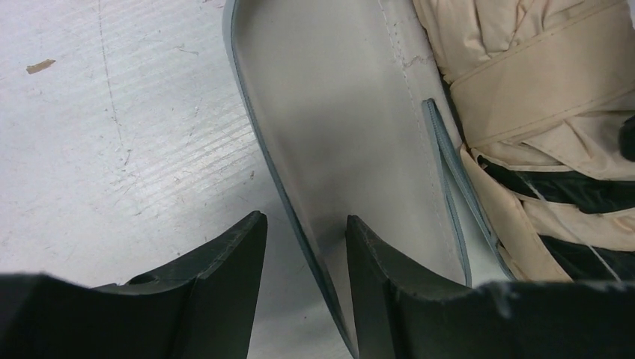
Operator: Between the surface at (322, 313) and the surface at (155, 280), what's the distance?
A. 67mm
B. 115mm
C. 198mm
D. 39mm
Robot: B
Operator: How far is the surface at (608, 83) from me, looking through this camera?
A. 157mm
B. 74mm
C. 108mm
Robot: C
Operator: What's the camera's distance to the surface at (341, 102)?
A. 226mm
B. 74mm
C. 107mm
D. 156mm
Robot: D
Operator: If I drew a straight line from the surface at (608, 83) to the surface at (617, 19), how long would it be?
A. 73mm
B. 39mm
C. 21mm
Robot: C
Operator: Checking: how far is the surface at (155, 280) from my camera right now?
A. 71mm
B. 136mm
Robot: A
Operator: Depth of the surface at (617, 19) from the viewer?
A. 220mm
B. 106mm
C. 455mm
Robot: B
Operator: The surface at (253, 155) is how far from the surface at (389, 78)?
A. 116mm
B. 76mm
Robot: B
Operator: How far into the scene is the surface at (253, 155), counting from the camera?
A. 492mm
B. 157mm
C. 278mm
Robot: B
